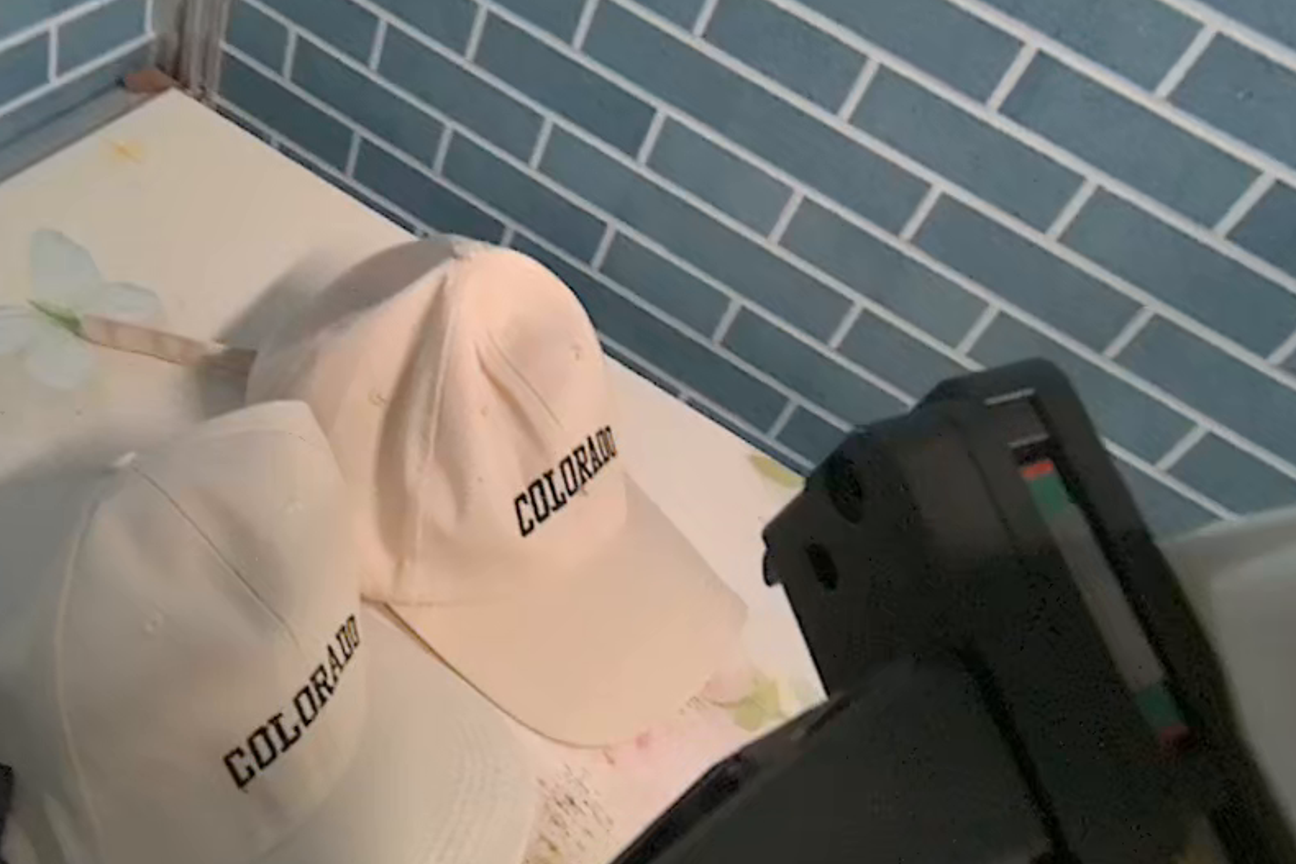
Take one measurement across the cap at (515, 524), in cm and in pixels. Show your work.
True size ≈ 24.5 cm
Edges: (367, 261), (633, 735)
Size in the image = √((633 - 367)² + (735 - 261)²) = 544 px
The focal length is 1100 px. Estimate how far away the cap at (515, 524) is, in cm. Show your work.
Distance from the camera = focal length × true size / size in the image = 1100 × 24.5 / 544 = 49.5 cm
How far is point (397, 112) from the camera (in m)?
0.745
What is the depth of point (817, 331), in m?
0.690
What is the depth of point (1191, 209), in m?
0.564
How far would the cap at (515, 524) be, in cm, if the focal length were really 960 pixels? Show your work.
Distance from the camera = focal length × true size / size in the image = 960 × 24.5 / 544 = 43.2 cm
